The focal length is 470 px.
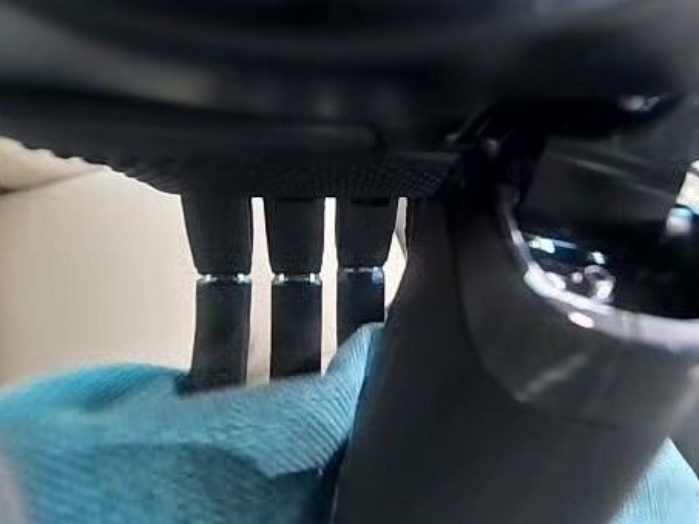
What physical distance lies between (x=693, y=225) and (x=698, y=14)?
0.101 ft

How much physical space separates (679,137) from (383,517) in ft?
0.25

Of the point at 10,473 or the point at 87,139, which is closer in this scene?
the point at 87,139

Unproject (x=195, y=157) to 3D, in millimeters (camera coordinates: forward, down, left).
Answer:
(66, -15, 22)

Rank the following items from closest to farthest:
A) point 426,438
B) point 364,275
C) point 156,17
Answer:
1. point 156,17
2. point 426,438
3. point 364,275

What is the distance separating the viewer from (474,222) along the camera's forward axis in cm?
6.4

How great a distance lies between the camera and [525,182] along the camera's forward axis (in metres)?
0.07

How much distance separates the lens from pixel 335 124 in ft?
0.20

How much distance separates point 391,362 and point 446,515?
0.080ft

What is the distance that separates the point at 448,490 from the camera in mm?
72

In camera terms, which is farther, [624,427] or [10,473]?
[10,473]

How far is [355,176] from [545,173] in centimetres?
2.8

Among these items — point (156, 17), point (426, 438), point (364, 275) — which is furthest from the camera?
point (364, 275)

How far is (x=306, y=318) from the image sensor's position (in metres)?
0.14

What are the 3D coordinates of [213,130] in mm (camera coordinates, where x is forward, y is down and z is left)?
(60, -17, 18)

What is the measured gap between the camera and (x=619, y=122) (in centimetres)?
6.2

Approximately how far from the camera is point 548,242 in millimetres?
70

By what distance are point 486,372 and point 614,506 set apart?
2.9cm

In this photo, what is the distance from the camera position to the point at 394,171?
7.1 cm

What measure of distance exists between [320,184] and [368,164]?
0.033ft

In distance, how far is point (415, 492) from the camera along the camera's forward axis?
0.250 feet

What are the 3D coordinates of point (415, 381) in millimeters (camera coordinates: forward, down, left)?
(73, 18, -10)

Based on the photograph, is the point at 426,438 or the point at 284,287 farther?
the point at 284,287
